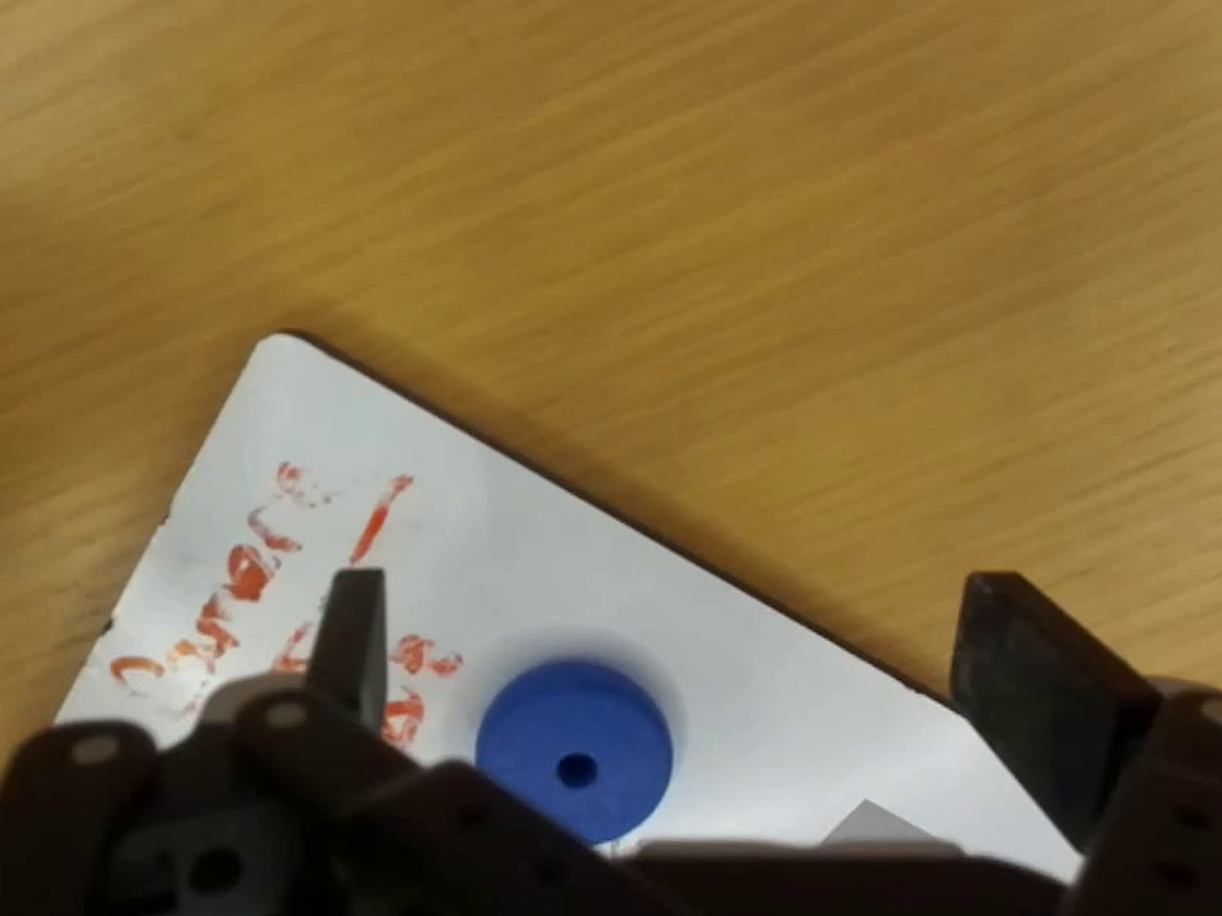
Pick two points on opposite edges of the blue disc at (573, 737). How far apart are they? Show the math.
Actual size ≈ 3.7 cm
Opposite edges: (503, 690), (662, 796)
Size in the image = √((662 − 503)² + (796 − 690)²) = 191 px
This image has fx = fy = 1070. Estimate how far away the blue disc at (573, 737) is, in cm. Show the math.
Distance from the camera = focal length × actual size / size in the image = 1070 × 3.7 / 191 = 20.7 cm
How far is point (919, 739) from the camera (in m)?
0.214
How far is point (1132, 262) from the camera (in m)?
0.188
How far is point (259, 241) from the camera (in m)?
0.190
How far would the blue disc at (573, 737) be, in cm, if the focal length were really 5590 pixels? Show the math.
Distance from the camera = focal length × actual size / size in the image = 5590 × 3.7 / 191 = 108.3 cm
